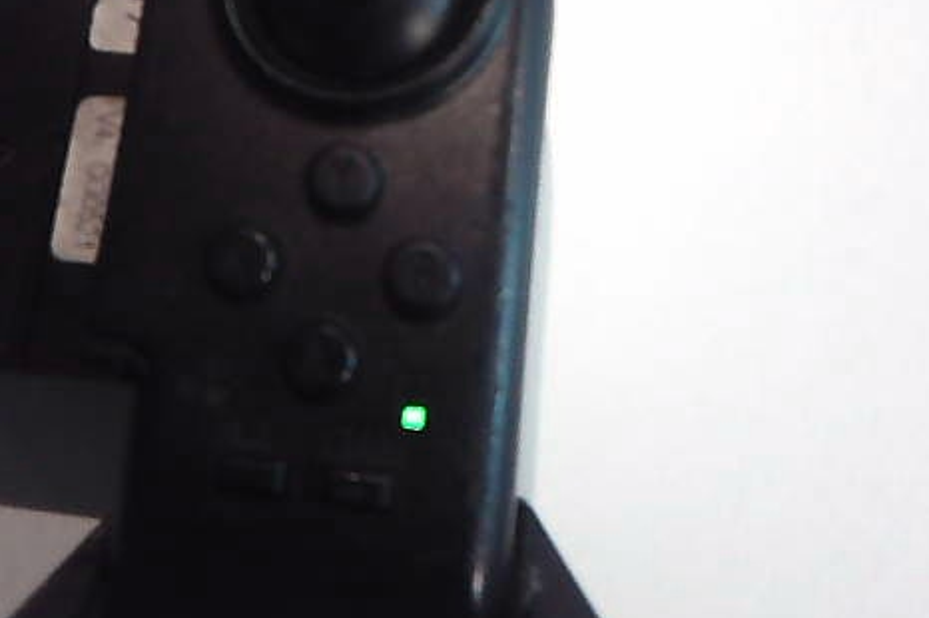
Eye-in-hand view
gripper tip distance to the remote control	57 millimetres
